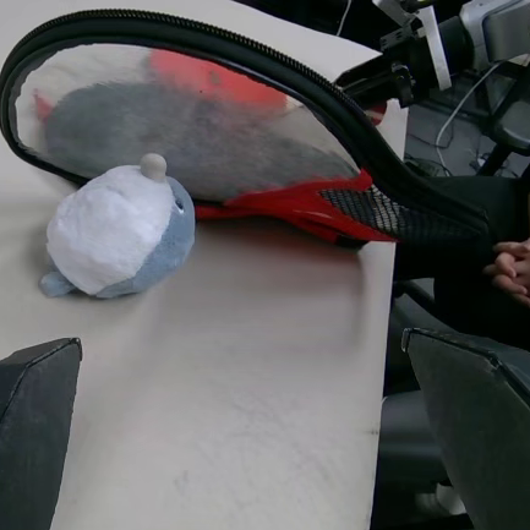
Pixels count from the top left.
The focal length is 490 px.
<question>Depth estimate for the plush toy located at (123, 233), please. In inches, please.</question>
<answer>9 in.</answer>
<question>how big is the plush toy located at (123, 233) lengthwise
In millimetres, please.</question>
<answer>87 mm.</answer>
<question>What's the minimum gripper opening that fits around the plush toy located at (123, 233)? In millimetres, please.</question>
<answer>57 mm.</answer>
